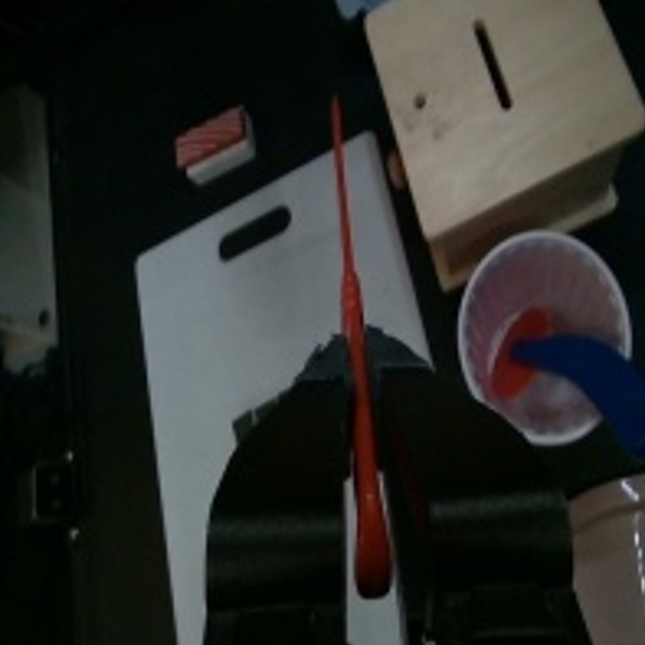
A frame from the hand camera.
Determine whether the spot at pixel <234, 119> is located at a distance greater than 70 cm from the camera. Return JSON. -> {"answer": false}
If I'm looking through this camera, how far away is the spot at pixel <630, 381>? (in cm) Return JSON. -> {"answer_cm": 27.2}
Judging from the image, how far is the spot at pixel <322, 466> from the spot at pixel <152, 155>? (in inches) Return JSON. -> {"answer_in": 21.8}
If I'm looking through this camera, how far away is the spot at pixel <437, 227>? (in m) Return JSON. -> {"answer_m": 0.356}
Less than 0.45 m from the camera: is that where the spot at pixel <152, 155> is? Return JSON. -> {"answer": false}
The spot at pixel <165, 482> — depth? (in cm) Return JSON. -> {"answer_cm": 47.9}
